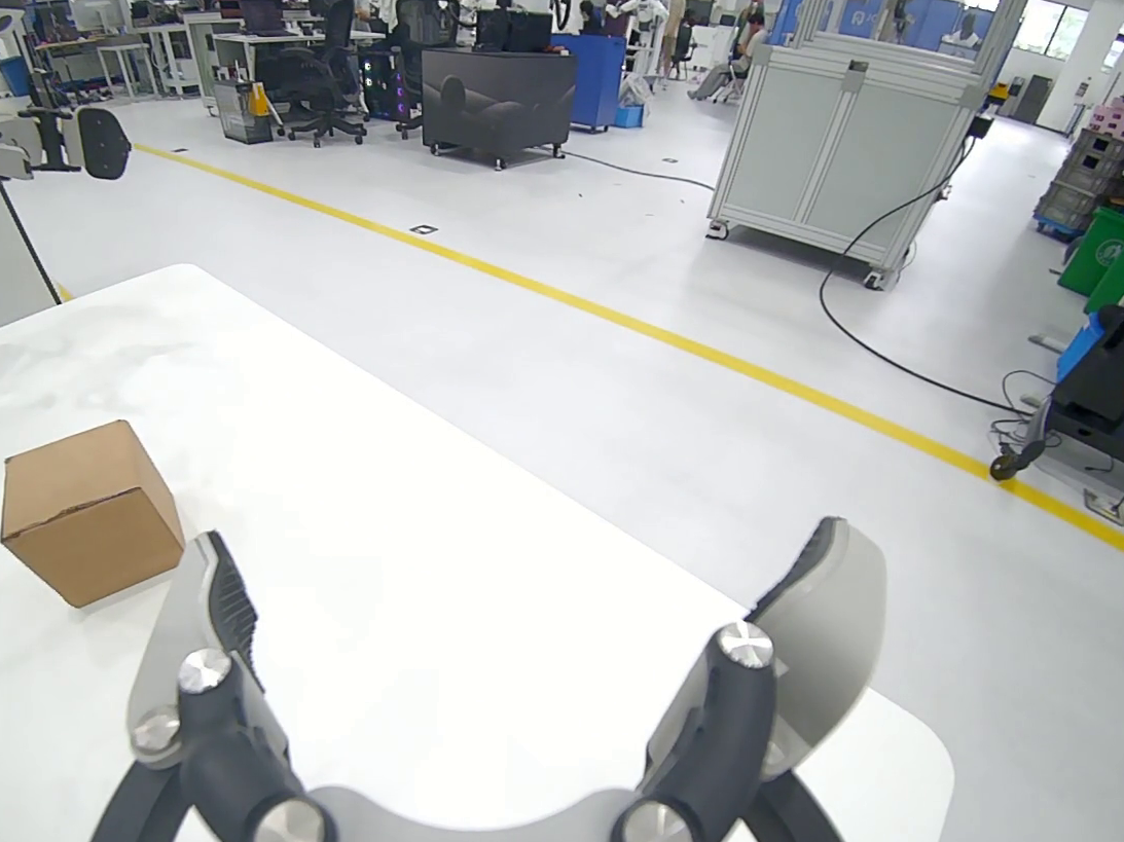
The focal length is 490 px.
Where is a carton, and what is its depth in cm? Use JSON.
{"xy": [85, 513], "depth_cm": 29.7}
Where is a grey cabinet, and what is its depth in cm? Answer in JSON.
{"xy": [842, 133], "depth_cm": 209.5}
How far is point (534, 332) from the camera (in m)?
1.820
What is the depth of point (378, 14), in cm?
307.2
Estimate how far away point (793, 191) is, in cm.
232.4
